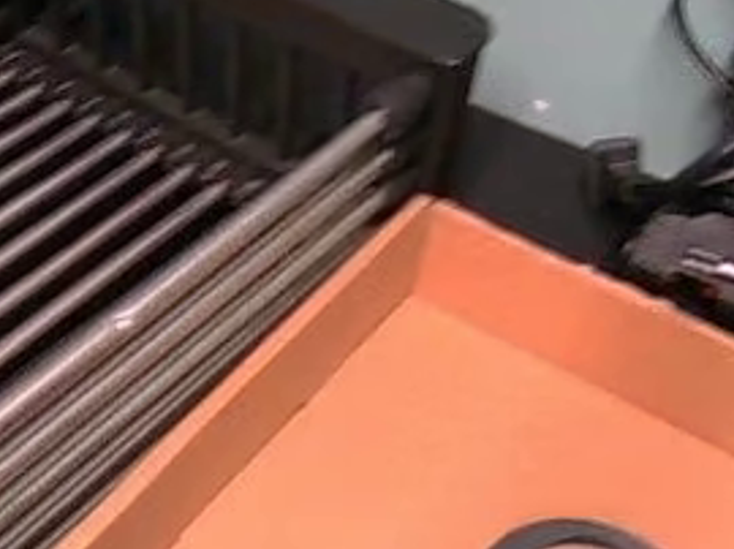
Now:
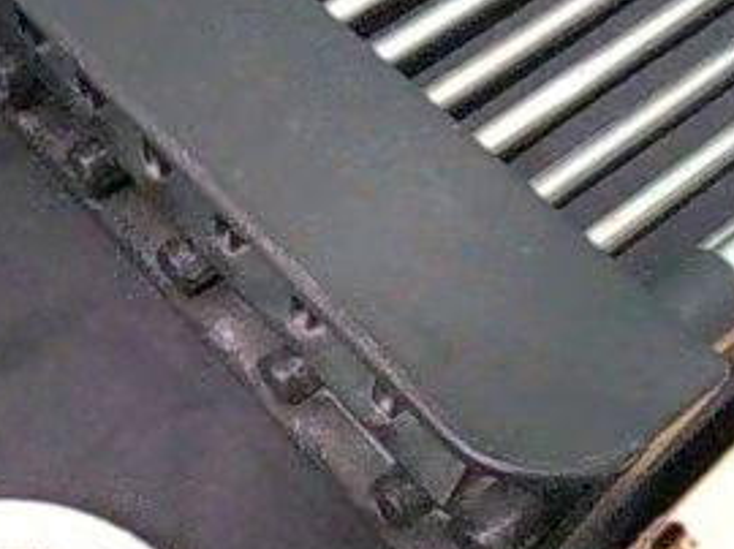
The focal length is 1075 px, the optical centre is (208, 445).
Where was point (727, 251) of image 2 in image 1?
out of view
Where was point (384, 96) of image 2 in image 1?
out of view
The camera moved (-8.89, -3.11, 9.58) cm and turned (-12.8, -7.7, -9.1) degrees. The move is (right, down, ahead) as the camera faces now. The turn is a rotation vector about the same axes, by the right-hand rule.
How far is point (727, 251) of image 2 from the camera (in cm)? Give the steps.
In image 1: out of view, so can't triangulate
Estimated depth ≈ 13.3 cm
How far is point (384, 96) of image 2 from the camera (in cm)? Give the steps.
In image 1: out of view, so can't triangulate
Estimated depth ≈ 13.4 cm
